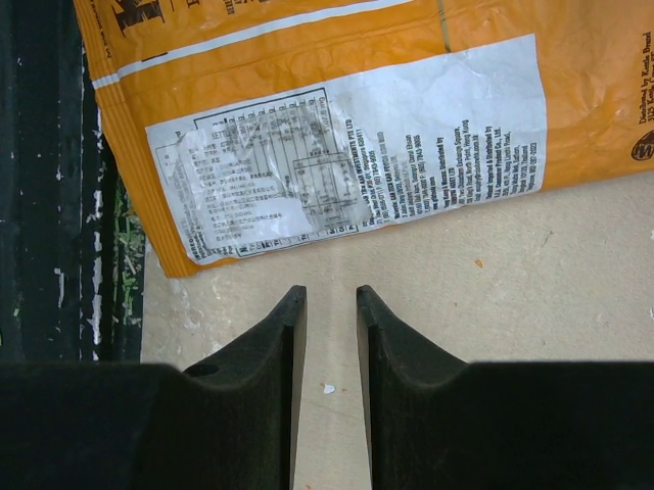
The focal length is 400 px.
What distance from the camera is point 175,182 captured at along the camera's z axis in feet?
0.55

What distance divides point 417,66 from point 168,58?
3.69 inches

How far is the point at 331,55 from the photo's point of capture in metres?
0.14

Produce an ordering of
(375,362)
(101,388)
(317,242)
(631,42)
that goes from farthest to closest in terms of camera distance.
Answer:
(317,242) > (631,42) > (375,362) > (101,388)

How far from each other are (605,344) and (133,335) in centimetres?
22.8

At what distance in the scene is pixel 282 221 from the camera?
16.8cm

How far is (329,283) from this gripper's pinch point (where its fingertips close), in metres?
0.04

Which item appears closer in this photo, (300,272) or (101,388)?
(101,388)

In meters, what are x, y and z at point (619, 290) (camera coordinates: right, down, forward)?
(0.128, 0.018, 0.178)

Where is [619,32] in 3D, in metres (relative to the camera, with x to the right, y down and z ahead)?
(0.096, -0.073, 0.133)

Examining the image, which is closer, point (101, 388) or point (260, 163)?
point (101, 388)

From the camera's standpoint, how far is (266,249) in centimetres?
17.7

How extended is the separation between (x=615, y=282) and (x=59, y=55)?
0.876ft

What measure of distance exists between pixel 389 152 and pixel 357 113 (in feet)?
0.06

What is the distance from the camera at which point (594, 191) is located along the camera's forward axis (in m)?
0.17

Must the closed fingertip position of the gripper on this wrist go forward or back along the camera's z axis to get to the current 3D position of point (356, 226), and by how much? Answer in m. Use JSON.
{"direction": "forward", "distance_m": 0.019}

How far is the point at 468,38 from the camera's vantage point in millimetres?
137

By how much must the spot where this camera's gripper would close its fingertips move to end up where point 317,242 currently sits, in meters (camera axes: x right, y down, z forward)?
(-0.006, -0.019, 0.036)

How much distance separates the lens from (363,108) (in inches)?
5.79

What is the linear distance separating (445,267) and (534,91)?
0.261ft

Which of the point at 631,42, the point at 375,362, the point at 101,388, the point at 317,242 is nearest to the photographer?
the point at 101,388

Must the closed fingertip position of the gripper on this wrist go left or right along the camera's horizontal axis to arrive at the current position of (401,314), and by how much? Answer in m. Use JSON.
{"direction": "right", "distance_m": 0.033}

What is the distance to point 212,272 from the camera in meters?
0.19

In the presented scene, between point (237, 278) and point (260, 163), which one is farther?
point (237, 278)

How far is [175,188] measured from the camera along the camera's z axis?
168 mm

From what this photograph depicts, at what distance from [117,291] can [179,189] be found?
71 mm

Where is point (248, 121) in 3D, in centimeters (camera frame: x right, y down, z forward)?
(-3.3, -5.0, 15.5)
